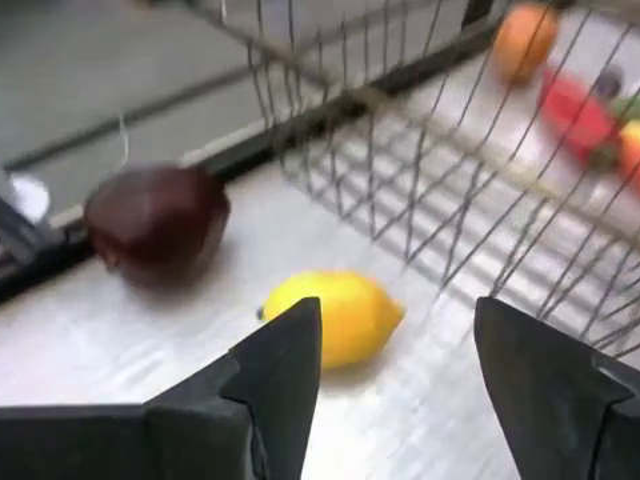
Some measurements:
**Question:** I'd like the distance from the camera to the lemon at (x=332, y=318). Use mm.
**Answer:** About 217 mm

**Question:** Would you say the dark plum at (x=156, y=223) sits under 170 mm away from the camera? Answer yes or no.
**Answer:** No

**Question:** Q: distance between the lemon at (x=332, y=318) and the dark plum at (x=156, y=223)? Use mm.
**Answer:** About 105 mm

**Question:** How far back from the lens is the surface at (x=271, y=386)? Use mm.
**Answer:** About 65 mm

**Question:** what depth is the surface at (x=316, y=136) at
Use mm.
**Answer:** About 374 mm

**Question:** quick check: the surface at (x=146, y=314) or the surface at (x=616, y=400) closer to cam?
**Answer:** The surface at (x=616, y=400)

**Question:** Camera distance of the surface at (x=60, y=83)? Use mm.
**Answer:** About 1931 mm

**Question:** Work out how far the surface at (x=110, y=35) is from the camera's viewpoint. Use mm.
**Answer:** About 2204 mm

